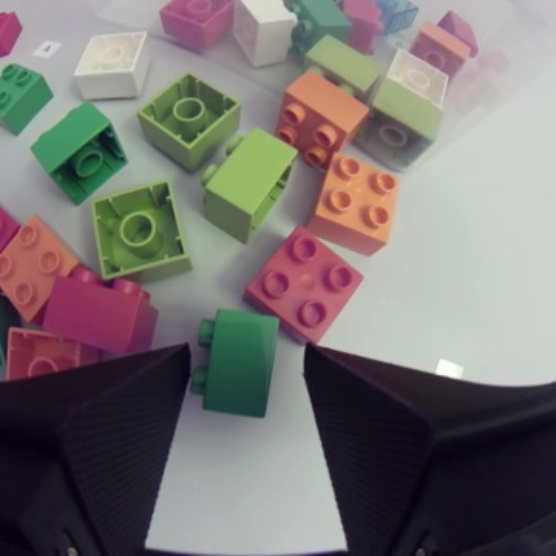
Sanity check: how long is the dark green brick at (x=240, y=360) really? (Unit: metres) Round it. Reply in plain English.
The true length of the dark green brick at (x=240, y=360), not its pixel size, is 0.03 m.
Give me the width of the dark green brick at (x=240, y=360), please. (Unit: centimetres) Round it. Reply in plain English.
The span of the dark green brick at (x=240, y=360) from edge to edge is 2 cm.
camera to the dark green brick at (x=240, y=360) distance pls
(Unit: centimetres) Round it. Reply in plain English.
The dark green brick at (x=240, y=360) is at a depth of 10 cm.
